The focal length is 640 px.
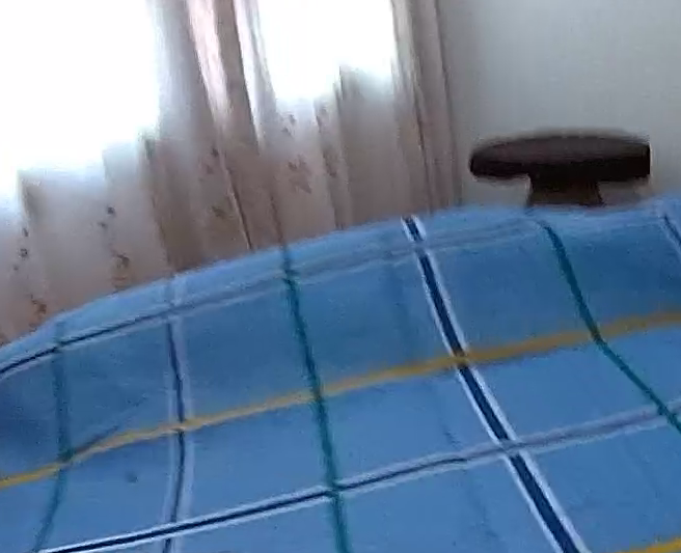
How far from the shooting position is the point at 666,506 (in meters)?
0.202

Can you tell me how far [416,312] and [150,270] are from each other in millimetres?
1031

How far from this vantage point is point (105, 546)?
10.38 inches

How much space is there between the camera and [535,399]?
290 millimetres

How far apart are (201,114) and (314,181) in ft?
1.609

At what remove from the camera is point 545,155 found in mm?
1968

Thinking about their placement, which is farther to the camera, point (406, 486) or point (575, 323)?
point (575, 323)

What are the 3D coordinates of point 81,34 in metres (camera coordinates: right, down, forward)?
(-0.529, -0.509, 1.136)

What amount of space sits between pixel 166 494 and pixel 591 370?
22.2 cm

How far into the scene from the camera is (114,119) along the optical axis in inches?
48.38

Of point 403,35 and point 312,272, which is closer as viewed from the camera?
point 312,272

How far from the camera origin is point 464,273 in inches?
14.17

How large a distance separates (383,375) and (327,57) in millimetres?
1715

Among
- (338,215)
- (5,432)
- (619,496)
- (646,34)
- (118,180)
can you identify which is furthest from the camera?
(646,34)

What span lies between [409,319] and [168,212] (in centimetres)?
111.9

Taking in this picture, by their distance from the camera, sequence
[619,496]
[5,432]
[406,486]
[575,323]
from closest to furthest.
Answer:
[619,496], [406,486], [575,323], [5,432]

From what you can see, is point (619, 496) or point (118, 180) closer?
point (619, 496)

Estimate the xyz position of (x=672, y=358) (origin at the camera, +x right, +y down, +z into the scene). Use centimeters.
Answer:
(17.2, 3.7, 29.8)

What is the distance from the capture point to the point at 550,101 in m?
2.364

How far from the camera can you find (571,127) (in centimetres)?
235.9

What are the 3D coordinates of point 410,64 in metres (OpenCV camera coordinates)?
(0.208, -0.770, 2.199)

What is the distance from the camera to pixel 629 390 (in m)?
0.280

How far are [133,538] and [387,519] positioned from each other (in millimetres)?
122
